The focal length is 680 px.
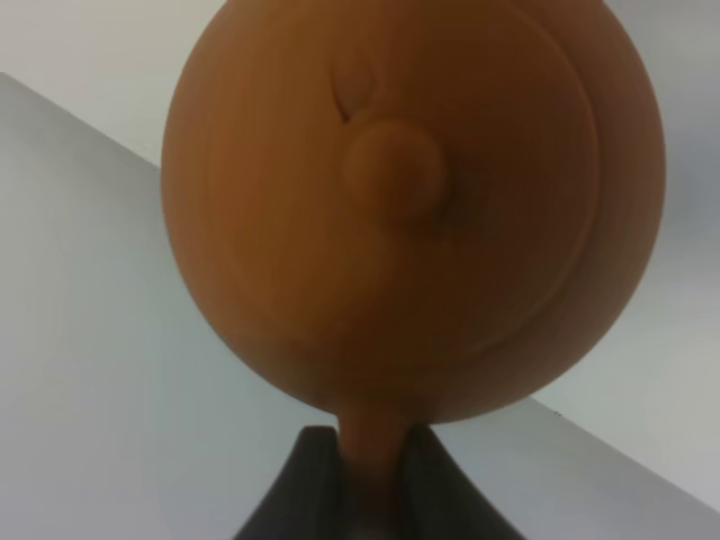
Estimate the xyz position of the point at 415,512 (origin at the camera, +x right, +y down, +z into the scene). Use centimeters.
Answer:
(0.7, 3.3, 9.6)

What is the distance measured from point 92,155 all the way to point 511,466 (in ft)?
0.857

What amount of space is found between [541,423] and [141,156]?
241 mm

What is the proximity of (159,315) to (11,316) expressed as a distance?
6.3 cm

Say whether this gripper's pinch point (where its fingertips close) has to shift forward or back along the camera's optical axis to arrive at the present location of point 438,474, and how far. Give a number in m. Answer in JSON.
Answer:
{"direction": "back", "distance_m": 0.026}

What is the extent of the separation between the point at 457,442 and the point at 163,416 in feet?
0.458

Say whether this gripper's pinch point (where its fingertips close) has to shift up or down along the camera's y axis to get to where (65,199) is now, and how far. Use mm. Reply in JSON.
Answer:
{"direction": "up", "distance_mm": 67}

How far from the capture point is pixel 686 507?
0.326 metres

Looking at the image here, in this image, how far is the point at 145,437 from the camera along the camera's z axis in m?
0.306

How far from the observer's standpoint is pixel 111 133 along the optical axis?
1.137 ft

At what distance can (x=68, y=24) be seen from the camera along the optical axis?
303mm

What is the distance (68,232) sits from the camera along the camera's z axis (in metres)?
0.336

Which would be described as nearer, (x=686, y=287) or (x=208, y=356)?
(x=686, y=287)

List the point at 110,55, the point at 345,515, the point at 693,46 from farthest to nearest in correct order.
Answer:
the point at 110,55 > the point at 693,46 > the point at 345,515

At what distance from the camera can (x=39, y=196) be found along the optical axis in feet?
1.113

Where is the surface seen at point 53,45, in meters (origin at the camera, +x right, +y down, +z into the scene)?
(-0.144, -0.106, 0.318)

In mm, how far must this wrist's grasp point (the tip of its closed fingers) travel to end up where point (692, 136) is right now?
139

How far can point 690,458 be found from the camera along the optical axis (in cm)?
30.7

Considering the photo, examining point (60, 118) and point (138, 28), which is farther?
point (60, 118)

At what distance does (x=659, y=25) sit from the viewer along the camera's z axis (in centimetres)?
18.3

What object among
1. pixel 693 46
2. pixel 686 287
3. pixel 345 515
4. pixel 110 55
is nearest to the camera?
pixel 345 515

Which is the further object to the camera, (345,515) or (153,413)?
(153,413)

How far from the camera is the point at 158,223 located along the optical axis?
13.83 inches

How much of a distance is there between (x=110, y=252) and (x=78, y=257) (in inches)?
0.58

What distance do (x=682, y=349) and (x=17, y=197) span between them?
306 millimetres

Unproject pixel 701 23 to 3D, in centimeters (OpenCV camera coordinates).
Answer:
(8.6, -6.5, 17.7)

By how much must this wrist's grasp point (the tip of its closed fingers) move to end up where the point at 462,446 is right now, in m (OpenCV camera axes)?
(0.044, 0.054, 0.210)
